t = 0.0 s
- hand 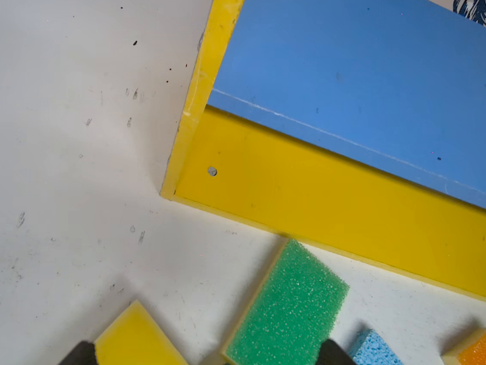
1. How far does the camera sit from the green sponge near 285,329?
~24 cm.
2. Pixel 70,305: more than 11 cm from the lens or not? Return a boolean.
True
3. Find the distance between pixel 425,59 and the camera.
~25 cm.
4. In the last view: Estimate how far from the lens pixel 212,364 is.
~23 cm.
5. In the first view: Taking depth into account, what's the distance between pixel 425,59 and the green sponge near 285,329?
~23 cm.
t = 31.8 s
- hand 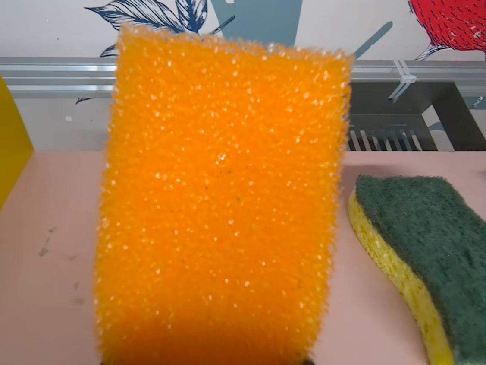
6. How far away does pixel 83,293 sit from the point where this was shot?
~14 cm.
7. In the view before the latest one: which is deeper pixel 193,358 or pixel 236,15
Pixel 193,358.
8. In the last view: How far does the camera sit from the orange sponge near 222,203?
~7 cm.
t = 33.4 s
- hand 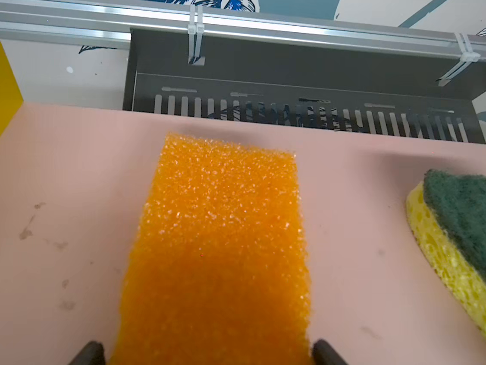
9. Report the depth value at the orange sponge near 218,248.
~11 cm.
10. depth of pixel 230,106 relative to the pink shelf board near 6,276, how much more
~21 cm.
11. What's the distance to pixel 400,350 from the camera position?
~13 cm.
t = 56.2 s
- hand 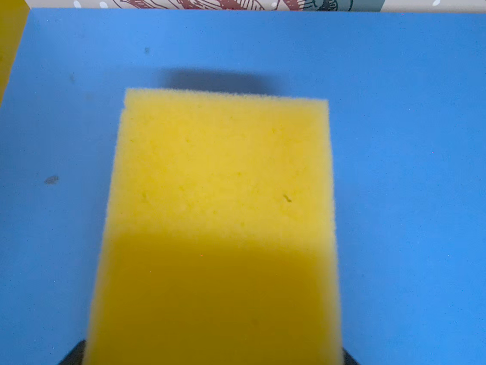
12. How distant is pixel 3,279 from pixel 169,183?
~8 cm.
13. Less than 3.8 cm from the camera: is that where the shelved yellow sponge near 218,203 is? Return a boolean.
False
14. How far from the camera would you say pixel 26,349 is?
~10 cm.
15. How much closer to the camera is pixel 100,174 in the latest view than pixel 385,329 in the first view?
18 cm.
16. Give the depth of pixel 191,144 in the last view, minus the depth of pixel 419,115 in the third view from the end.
-34 cm.
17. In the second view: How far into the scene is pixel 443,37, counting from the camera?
~43 cm.
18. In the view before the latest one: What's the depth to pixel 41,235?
~12 cm.
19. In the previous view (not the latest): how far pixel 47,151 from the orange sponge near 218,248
~11 cm.
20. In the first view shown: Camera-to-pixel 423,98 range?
~23 cm.
